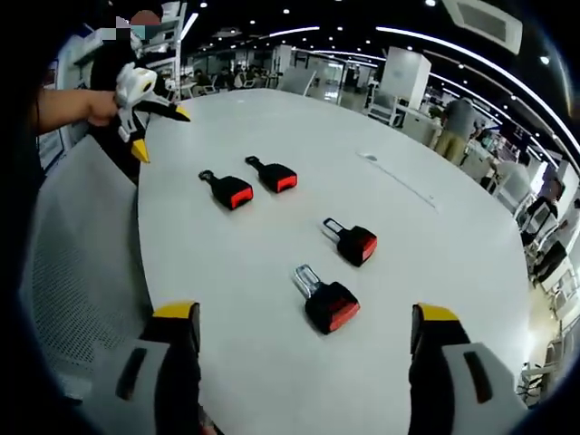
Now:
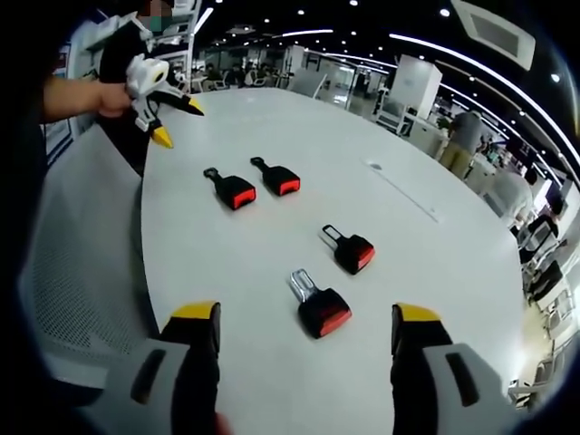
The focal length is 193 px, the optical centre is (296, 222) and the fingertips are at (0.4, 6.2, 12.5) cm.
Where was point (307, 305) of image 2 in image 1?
[314, 301]
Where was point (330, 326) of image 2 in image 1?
[339, 321]
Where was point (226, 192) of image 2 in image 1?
[222, 193]
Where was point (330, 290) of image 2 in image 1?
[336, 284]
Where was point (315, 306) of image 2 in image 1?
[322, 301]
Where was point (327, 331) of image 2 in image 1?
[336, 326]
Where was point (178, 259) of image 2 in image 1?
[178, 264]
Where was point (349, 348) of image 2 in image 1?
[359, 342]
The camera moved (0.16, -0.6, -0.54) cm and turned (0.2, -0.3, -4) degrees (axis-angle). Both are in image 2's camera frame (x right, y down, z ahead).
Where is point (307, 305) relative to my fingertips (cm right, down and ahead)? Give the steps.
Same point in image 1: (314, 301)
Lens distortion: small
With the camera's turn undone = (314, 301) rotated by (-0.2, 0.3, 4) degrees = (309, 303)
Parallax in x = 309 - 307 = 2 px, too small to triangulate
Depth by eye ~ 20.1 cm
Right of the camera ~ 1.3 cm
Down from the camera ~ 9.3 cm
From the fingertips = (right, down, depth) - fingertips = (1.3, 9.3, 20.1) - (0.4, 6.2, 12.5) = (0.9, 3.1, 7.6) cm
Between the fingers? no
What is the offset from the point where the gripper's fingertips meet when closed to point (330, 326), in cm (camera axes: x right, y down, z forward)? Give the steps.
Same point in image 1: (339, 321)
Lens distortion: too large to triangulate
Depth by eye ~ 18.4 cm
Right of the camera ~ 3.6 cm
Down from the camera ~ 11.2 cm
From the fingertips = (right, down, depth) - fingertips = (3.6, 11.2, 18.4) - (0.4, 6.2, 12.5) = (3.2, 5.0, 5.9) cm
Between the fingers? no
